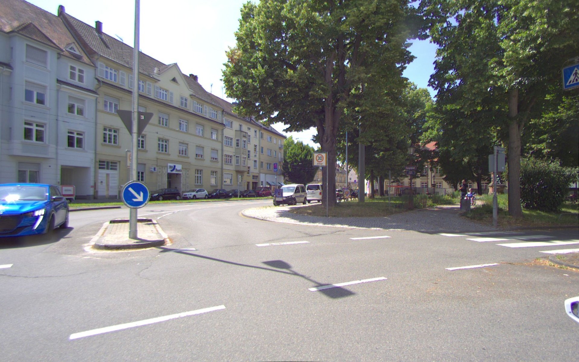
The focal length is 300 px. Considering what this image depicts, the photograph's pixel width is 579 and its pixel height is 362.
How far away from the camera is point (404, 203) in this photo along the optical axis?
18.2m

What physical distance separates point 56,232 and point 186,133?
38042mm

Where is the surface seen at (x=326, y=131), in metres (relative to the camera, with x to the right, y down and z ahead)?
(1.89, -2.70, 16.17)

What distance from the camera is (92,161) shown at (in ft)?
102

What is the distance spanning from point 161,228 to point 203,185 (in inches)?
1301

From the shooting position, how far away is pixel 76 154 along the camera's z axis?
29.6 m

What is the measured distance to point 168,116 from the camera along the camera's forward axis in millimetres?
40688

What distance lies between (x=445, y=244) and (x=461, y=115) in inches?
438

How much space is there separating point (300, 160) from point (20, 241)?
59.6 meters

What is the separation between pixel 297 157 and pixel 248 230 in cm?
5608

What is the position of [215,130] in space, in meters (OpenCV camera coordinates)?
(-12.99, -8.64, 50.68)

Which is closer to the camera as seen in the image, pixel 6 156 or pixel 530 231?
pixel 530 231

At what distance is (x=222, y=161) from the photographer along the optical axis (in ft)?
171

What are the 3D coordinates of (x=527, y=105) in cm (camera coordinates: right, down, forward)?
(1214, -384, 1526)

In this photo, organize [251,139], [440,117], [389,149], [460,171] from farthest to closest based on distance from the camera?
[251,139] > [460,171] > [389,149] > [440,117]

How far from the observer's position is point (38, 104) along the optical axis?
2592 centimetres

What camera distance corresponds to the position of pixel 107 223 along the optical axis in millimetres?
9940

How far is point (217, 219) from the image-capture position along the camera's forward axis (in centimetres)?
1213

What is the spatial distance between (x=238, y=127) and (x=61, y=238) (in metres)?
50.0

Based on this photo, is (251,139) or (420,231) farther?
(251,139)

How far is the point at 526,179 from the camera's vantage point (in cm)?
1850

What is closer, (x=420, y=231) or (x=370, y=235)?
(x=370, y=235)

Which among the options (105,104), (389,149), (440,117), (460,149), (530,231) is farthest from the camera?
(105,104)
